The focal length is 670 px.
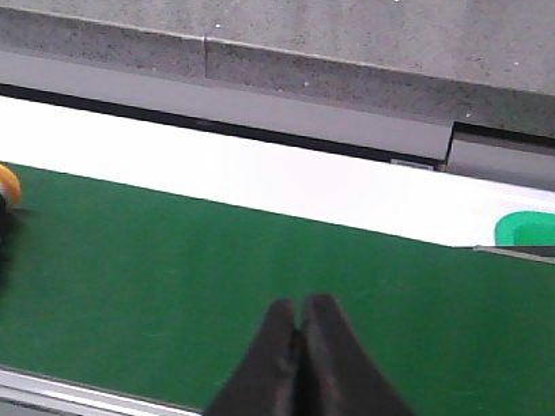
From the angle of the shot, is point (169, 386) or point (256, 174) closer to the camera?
point (169, 386)

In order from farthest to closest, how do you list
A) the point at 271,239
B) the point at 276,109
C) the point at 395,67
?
the point at 276,109 → the point at 395,67 → the point at 271,239

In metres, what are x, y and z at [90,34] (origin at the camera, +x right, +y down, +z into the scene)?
(-0.162, -0.150, 0.579)

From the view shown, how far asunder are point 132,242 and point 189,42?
232 mm

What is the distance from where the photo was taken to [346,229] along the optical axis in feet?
1.362

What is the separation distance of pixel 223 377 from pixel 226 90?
1.067 feet

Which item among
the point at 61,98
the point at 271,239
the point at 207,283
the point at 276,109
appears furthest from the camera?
the point at 61,98

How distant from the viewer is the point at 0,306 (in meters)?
0.350

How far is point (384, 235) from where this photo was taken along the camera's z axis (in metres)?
0.412

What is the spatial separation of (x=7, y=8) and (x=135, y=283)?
13.37 inches

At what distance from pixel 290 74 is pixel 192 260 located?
0.233 metres

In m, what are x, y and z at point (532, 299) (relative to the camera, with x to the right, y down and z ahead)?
(0.143, 0.051, 0.376)

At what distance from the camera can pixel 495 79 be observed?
21.12 inches

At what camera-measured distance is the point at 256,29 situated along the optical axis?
583 mm

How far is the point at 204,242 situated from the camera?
39.8 cm

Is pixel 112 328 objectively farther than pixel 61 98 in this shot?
No

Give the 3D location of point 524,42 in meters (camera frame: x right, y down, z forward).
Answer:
(0.227, -0.152, 0.603)

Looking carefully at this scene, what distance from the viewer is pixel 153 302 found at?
35.9 cm

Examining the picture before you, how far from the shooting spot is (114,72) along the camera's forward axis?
23.76 inches

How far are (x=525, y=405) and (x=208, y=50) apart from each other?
37.6cm

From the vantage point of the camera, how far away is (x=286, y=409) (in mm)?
81

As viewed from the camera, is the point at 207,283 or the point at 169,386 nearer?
the point at 169,386

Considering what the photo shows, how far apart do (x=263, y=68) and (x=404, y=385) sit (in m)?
0.321
